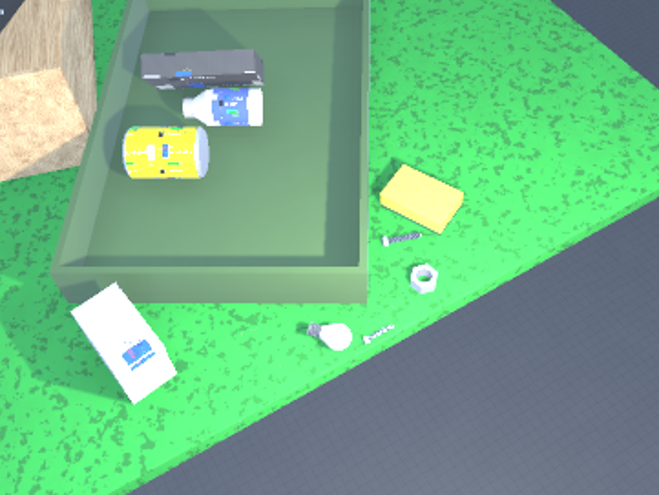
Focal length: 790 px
Q: Compare the depth of pixel (150,287) and pixel (292,22). Which is farther?
A: pixel (292,22)
Q: In three-dimensional space, how far apart are the box at (125,342) and the bottle at (227,106) in mm?
A: 413
Q: How far does the camera sit from the sponge at (420,200) in mm?
A: 1080
